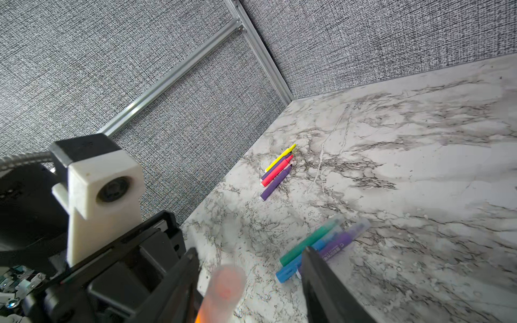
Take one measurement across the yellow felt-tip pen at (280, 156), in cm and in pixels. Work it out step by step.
Physical size ~ 11.8 cm
Opposite edges: (265, 169), (296, 144)
Size in pixels = sqrt((296 - 265)**2 + (169 - 144)**2) = 40 px
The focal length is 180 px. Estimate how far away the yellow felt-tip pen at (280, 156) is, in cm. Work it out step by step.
Distance = focal length * physical size / size in pixels = 180 * 11.8 / 40 = 53.1 cm
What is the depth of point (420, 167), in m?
0.28
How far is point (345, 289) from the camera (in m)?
0.06
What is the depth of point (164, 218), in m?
0.18
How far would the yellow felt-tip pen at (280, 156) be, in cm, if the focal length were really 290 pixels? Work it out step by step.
Distance = focal length * physical size / size in pixels = 290 * 11.8 / 40 = 85.5 cm
